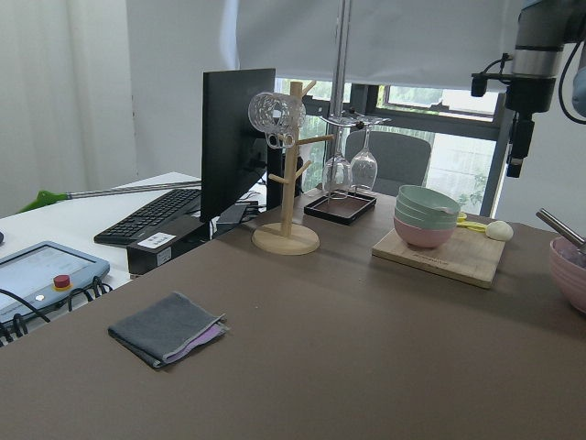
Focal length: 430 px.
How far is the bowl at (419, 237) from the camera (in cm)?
86.0
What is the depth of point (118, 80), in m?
2.166
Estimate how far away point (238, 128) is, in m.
1.011
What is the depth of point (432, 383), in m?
0.558
